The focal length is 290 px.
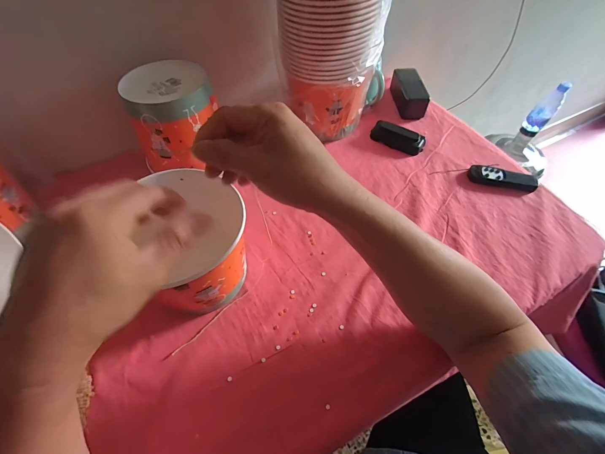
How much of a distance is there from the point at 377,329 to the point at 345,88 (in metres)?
0.400

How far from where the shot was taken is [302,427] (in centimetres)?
33.5

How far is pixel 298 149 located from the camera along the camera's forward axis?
0.753 ft

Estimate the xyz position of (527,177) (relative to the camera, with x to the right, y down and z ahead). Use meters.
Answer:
(0.410, -0.090, 0.521)

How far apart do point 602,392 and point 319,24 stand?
0.520 m

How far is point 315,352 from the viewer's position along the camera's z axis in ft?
1.221

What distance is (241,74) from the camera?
520 millimetres

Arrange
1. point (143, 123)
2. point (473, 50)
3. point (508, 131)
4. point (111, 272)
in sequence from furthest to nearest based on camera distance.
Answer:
point (508, 131) → point (473, 50) → point (143, 123) → point (111, 272)

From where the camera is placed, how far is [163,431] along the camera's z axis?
31.7cm

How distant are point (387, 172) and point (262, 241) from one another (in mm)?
275

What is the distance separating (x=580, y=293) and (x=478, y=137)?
337 millimetres

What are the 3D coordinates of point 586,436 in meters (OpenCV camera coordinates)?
(0.201, 0.148, 0.202)

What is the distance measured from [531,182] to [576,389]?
0.404 metres

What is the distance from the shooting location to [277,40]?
49.9cm

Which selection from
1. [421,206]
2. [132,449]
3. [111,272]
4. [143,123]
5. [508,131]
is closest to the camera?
[111,272]

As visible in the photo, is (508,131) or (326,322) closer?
(326,322)

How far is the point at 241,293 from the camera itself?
415 millimetres

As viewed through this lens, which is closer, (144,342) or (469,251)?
(144,342)

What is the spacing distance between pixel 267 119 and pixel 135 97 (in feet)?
0.990

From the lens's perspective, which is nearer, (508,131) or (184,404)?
(184,404)

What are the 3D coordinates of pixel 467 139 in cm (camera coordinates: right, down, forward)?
(35.0, -18.6, 60.5)

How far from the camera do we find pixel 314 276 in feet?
1.411

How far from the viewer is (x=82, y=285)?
17.5 centimetres
